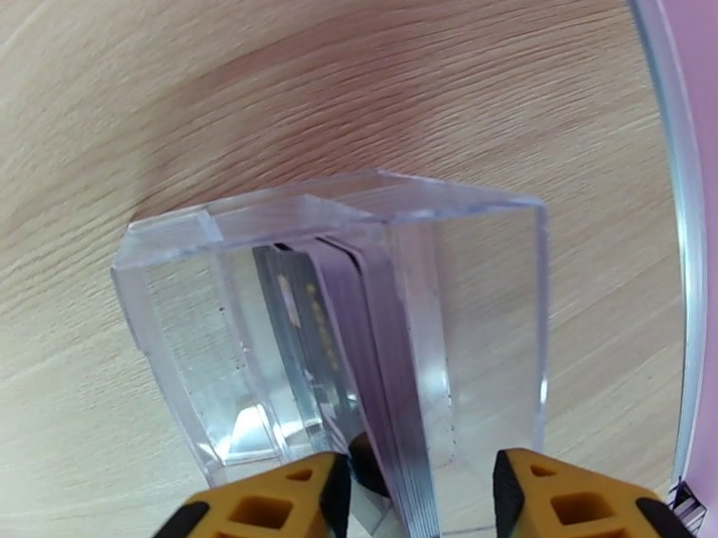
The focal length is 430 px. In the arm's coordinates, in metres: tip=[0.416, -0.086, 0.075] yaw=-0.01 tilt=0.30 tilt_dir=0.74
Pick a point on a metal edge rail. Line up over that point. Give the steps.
Metal edge rail: pixel (691, 194)
Going straight down, the gripper lands at: (427, 470)
Offset right in the picture ≈ 0.207 m
Offset up in the picture ≈ 0.049 m
Picture right, in the arm's axes = (cos(yaw), sin(yaw)) = (cos(-0.01), sin(-0.01)) = (1.000, -0.010)
Picture up, in the arm's axes = (-sin(yaw), cos(yaw)) = (0.010, 1.000)
Move = offset right × picture right + offset up × picture up = 0.207 × (1.000, -0.010) + 0.049 × (0.010, 1.000) = (0.207, 0.047) m
New position = tip + move = (0.416, -0.086) + (0.207, 0.047) = (0.623, -0.039) m
Length of the move = √(0.207² + 0.047²) = 0.212 m
Lined up to begin with (within 0.02 m)? 0.212 ≥ 0.02, so no
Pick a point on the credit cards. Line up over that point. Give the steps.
Credit cards: pixel (342, 345)
Going straight down, the gripper lands at: (427, 470)
Offset right in the picture ≈ -0.016 m
Offset up in the picture ≈ 0.035 m
Picture right, in the arm's axes = (cos(yaw), sin(yaw)) = (cos(-0.01), sin(-0.01)) = (1.000, -0.010)
Picture up, in the arm's axes = (-sin(yaw), cos(yaw)) = (0.010, 1.000)
Move = offset right × picture right + offset up × picture up = -0.016 × (1.000, -0.010) + 0.035 × (0.010, 1.000) = (-0.016, 0.035) m
New position = tip + move = (0.416, -0.086) + (-0.016, 0.035) = (0.400, -0.051) m
Length of the move = √((-0.016)² + 0.035²) = 0.038 m
Lined up to begin with (within 0.02 m)? 0.038 ≥ 0.02, so no
